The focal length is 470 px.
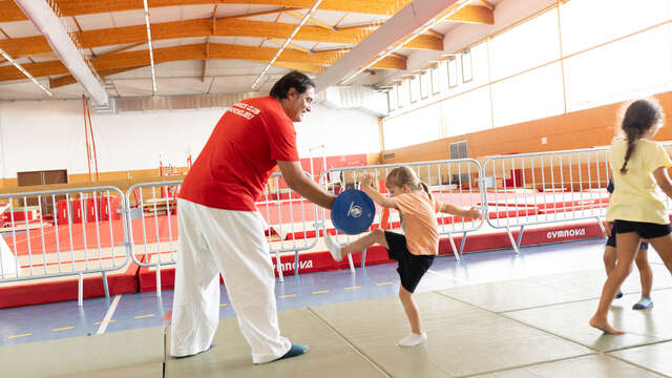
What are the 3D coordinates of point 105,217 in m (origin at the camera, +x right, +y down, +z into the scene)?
(-5.81, 0.73, 11.73)

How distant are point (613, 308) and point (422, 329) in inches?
53.2

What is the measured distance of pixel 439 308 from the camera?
3455 millimetres

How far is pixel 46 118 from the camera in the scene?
21141 mm

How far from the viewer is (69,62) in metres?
12.3

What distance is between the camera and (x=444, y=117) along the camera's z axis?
19.4 meters

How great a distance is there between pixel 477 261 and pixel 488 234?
0.79 metres

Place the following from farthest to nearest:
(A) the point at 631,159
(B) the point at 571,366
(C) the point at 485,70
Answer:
(C) the point at 485,70 → (A) the point at 631,159 → (B) the point at 571,366

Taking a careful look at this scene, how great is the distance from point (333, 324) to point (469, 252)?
3578mm

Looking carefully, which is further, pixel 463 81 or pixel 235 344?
pixel 463 81

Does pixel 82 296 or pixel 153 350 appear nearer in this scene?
pixel 153 350

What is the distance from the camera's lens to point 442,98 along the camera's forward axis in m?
19.3

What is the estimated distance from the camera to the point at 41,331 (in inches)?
149

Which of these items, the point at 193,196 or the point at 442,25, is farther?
the point at 442,25

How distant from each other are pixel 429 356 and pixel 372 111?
2275 centimetres

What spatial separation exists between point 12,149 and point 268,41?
41.9ft

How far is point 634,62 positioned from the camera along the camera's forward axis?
36.9 feet

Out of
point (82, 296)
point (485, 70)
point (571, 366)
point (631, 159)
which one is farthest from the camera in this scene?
point (485, 70)

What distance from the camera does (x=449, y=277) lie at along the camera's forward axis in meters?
4.94

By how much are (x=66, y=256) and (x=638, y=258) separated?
5987 mm

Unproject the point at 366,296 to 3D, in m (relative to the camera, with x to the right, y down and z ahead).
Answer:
(0.28, 0.98, 4.25)

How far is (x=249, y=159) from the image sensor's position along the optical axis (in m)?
2.47

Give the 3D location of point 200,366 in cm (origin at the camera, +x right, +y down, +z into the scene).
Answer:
(-74, 97, 255)
